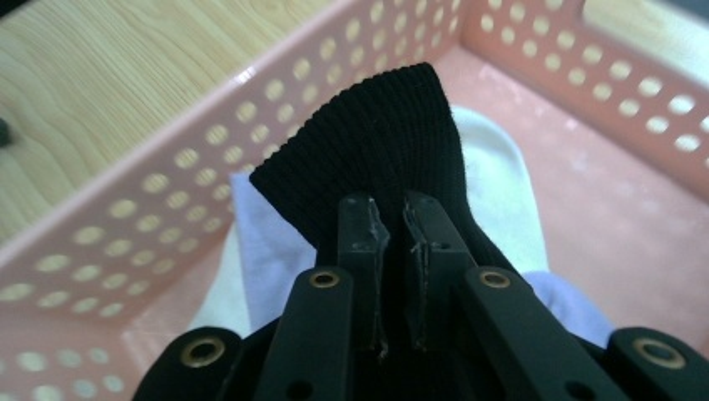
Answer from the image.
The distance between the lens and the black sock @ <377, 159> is 4.8 in.
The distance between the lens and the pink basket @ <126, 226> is 5.6 in.
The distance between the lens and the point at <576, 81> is 7.7 in.
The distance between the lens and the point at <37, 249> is 4.8 in.
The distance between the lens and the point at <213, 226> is 7.2 in.
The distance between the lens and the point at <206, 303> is 7.2 in.
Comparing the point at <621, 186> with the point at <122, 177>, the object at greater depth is the point at <621, 186>.
